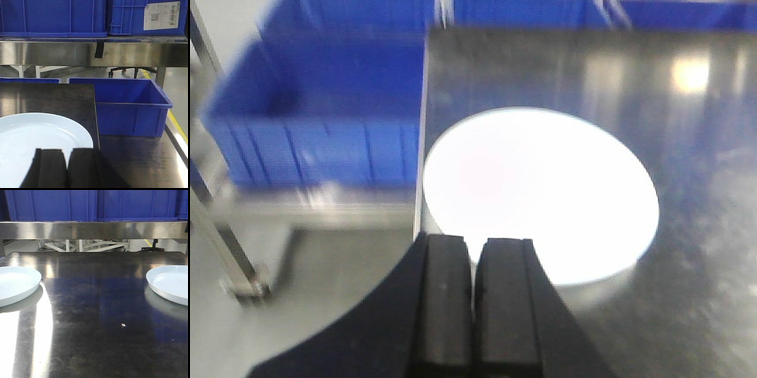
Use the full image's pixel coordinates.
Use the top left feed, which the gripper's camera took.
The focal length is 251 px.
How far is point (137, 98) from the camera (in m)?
1.439
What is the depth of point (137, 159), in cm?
100.9
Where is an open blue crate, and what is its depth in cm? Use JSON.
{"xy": [131, 106], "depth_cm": 109.7}
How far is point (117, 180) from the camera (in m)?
0.092
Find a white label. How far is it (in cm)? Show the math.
Position in the image: (161, 15)
Edge pixels: (144, 17), (179, 15)
Apparent span = √((179 − 144)² + (17 − 15)²) = 35 px
Real span ≈ 10.0 cm
Depth = focal length × real span / apparent span = 251 × 10.0 / 35 = 71.7 cm
